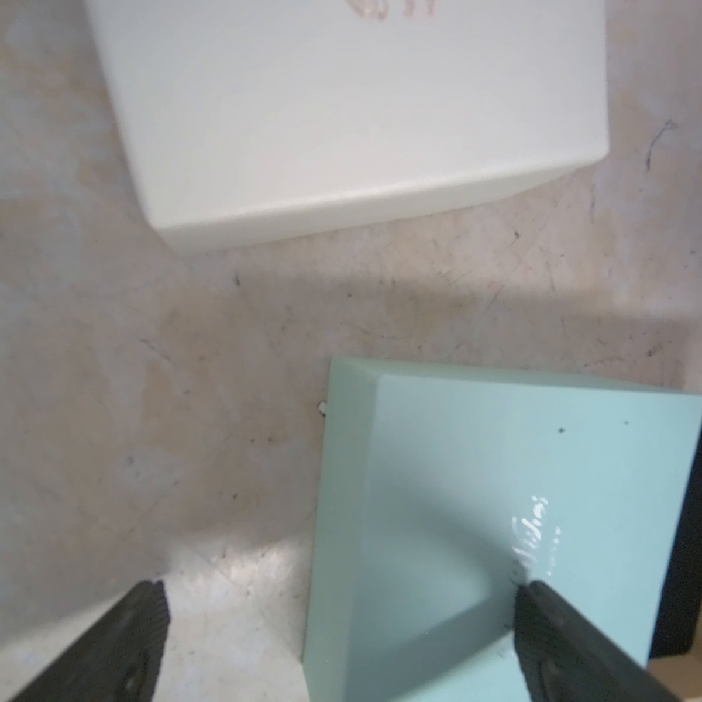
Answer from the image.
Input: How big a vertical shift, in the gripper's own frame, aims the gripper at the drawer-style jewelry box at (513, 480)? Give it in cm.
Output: 3.1 centimeters up
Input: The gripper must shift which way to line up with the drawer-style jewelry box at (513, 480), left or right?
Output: Right
